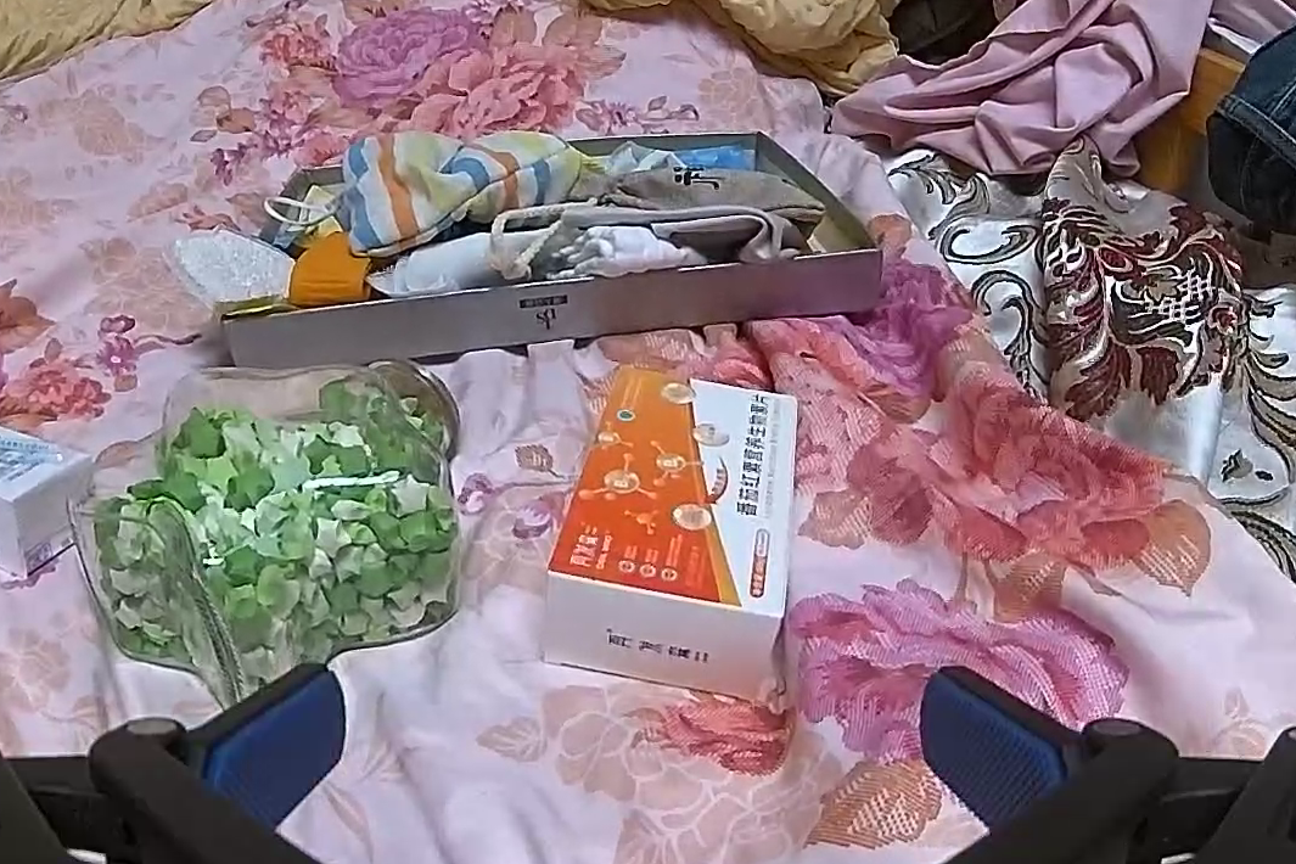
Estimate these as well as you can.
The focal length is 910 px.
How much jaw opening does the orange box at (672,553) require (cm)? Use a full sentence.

The breadth of the orange box at (672,553) is about 7.6 centimeters.

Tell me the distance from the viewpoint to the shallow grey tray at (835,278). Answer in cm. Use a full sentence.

Along the camera's viewing axis, the shallow grey tray at (835,278) is 47.0 centimeters out.

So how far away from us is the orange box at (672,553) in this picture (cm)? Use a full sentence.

Along the camera's viewing axis, the orange box at (672,553) is 29.6 centimeters out.

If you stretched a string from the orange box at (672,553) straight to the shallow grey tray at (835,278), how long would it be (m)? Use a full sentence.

The distance from the orange box at (672,553) to the shallow grey tray at (835,278) is 0.235 meters.

